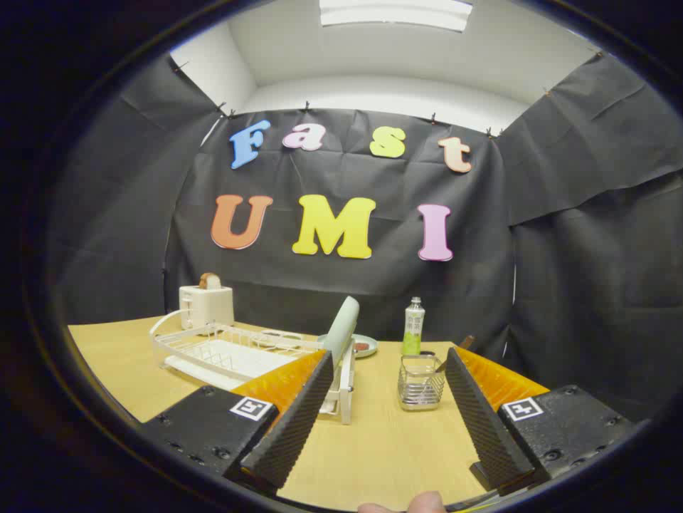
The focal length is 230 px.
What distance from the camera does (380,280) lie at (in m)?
0.985

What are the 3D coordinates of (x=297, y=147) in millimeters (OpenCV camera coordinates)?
(-273, -674, 1108)

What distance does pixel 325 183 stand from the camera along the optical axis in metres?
1.074

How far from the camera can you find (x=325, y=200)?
3.475ft

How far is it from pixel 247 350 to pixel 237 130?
4.591 ft

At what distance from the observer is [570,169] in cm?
47.9

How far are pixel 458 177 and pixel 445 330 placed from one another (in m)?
0.920

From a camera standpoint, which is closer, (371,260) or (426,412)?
(426,412)

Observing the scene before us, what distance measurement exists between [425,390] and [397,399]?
89mm

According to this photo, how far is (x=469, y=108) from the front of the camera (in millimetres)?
1216

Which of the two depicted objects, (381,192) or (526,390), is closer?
(526,390)

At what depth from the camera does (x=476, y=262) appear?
96.1cm

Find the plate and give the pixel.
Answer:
(341, 328)

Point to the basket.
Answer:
(420,382)

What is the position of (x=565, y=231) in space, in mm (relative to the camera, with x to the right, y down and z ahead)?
(831, -119, 547)

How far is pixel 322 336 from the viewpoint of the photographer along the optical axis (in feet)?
2.573

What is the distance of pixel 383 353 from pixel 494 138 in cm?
160.0

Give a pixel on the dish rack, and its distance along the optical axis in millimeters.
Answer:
(230, 353), 481 millimeters

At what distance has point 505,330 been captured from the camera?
0.864 meters

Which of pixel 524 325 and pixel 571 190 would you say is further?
pixel 524 325
